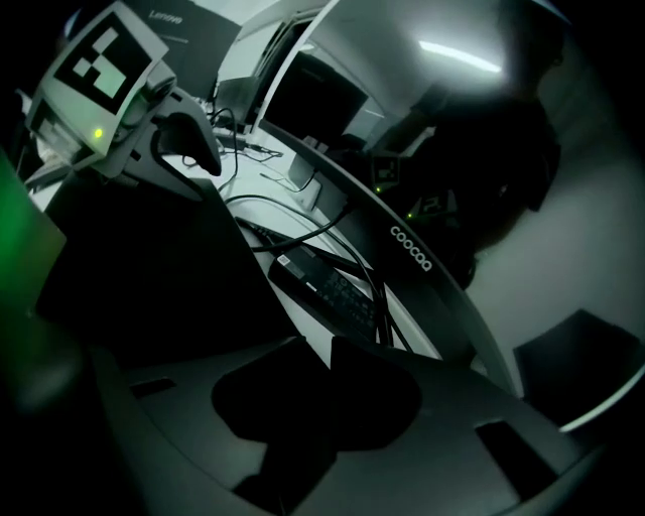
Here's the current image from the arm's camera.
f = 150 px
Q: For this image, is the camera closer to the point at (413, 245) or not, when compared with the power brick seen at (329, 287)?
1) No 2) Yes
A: 2
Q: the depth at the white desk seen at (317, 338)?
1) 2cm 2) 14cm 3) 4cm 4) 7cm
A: 2
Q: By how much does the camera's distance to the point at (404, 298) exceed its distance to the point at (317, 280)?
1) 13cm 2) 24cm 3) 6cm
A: 3
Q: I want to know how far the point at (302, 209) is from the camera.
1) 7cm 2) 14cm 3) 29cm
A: 3
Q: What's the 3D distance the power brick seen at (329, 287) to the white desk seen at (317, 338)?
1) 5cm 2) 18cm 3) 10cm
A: 1
